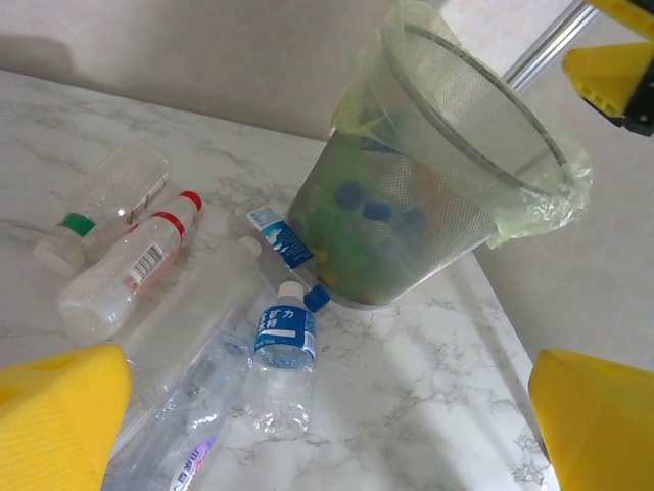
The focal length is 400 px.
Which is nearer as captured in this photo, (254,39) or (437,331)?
(254,39)

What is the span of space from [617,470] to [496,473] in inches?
21.55

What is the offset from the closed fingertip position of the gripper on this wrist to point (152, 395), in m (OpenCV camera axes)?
(-0.141, 0.093, 0.226)

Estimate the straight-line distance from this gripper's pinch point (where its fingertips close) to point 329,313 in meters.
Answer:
0.439

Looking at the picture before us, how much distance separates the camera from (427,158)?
0.362 metres

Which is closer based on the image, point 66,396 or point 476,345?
point 66,396

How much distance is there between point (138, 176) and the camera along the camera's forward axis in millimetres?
423

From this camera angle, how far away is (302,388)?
16.74 inches

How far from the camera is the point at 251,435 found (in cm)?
39.0

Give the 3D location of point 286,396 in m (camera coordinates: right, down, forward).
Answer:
(-0.041, 0.161, 0.422)

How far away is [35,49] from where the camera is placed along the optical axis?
49.6cm

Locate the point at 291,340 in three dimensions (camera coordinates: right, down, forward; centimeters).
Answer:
(-3.4, 9.7, 40.4)

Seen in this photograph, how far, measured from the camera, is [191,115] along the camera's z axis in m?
0.610

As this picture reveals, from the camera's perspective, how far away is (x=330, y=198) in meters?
0.477

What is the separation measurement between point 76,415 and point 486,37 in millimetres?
809

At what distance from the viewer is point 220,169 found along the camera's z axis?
0.575 metres

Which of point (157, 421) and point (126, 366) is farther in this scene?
point (157, 421)

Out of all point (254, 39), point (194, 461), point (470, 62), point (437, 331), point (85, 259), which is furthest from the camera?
point (437, 331)

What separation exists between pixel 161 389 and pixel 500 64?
2.600ft

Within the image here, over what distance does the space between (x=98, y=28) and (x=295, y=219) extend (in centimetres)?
34.4

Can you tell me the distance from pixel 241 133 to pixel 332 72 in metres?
0.182

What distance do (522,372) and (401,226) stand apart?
417mm

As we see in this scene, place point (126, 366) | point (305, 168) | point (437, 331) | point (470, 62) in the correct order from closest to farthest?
point (126, 366) < point (470, 62) < point (437, 331) < point (305, 168)

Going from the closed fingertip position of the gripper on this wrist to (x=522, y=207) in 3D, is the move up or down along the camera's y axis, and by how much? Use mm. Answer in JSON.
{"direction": "up", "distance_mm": 63}

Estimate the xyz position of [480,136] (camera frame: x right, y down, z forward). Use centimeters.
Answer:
(21.5, -14.9, 55.3)

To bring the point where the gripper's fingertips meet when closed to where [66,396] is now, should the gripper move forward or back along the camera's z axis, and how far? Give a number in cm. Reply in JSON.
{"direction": "back", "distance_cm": 2.2}

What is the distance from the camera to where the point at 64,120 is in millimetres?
487
